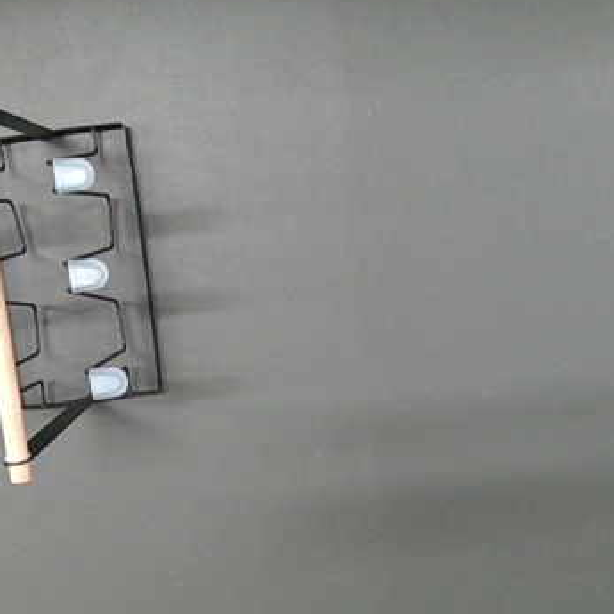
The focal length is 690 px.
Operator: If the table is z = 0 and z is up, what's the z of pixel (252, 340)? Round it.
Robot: Relative to the table, the height of pixel (252, 340) is 0.00 metres.
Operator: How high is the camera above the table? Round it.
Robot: The lens's height over the table is 0.60 metres.
